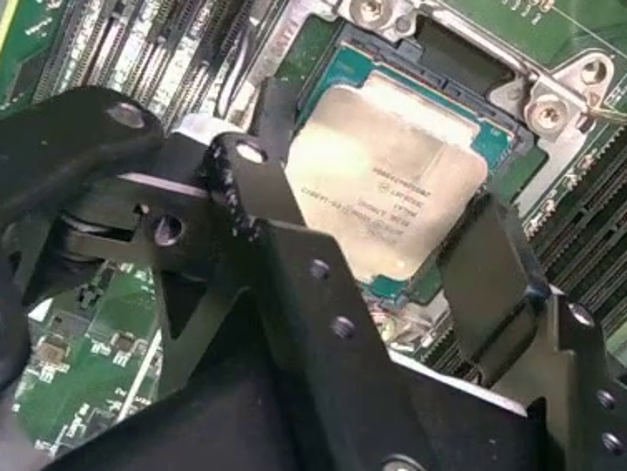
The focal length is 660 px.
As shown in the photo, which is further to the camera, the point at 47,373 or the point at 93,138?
the point at 47,373

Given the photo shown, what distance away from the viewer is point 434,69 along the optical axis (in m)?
0.145

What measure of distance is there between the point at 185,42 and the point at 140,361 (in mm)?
96

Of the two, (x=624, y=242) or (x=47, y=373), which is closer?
(x=624, y=242)

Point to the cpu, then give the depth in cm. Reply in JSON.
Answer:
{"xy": [390, 187], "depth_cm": 15.3}

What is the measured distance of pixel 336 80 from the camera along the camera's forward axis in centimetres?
14.2

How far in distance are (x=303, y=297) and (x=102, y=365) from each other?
133 mm

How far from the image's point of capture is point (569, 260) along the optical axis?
171 mm

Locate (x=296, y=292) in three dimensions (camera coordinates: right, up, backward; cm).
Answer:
(-0.2, -0.7, -8.0)

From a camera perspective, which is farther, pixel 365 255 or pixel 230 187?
pixel 365 255

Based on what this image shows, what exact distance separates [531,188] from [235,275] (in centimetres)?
9.4

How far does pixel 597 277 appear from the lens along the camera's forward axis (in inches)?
6.81

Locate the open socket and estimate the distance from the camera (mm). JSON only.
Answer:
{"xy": [449, 77], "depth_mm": 146}

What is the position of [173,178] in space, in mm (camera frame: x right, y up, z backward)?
(-23, 9, -108)

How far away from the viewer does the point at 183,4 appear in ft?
0.450

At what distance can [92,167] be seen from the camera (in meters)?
0.094

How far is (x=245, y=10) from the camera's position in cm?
13.8

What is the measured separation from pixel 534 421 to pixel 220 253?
52 millimetres

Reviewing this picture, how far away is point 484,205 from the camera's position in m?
0.151
